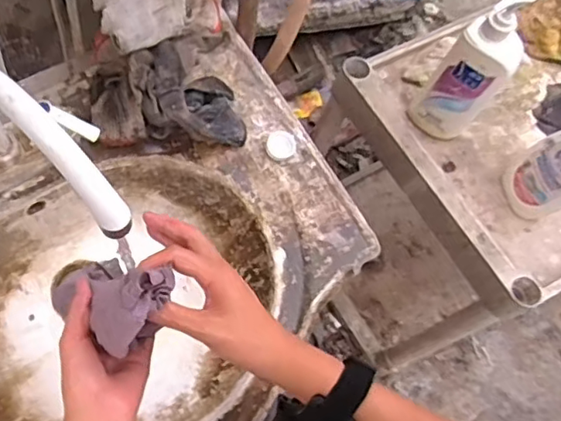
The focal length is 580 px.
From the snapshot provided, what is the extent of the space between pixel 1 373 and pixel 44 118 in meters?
0.384

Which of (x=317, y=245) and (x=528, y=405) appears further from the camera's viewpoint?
(x=528, y=405)

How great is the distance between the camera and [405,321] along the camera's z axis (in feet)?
4.562

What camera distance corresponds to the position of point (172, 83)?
0.612 m

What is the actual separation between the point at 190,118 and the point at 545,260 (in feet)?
1.868

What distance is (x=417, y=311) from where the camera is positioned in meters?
1.401

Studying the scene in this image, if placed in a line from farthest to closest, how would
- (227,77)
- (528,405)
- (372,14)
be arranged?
(372,14)
(528,405)
(227,77)

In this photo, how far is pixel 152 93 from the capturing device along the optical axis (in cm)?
59.6

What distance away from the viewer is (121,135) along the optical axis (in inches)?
23.73

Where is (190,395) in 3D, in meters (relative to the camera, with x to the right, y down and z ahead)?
(-0.097, 0.198, 0.606)

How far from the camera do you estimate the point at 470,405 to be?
4.508ft

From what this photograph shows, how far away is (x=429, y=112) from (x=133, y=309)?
2.122 feet

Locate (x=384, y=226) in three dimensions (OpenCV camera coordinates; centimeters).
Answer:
(24.7, 4.1, 150.6)

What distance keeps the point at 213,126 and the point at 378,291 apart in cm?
88.5

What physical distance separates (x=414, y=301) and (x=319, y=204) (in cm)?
81.7

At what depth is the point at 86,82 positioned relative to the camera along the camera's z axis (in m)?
0.620

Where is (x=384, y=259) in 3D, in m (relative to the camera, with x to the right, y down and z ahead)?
(0.236, 0.118, 1.433)

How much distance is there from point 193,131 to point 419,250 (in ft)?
3.213

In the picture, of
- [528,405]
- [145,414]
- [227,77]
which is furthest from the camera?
[528,405]

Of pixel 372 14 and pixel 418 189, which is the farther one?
pixel 372 14

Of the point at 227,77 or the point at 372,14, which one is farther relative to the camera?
the point at 372,14

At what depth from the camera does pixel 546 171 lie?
0.846m

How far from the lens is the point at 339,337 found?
135.6 centimetres
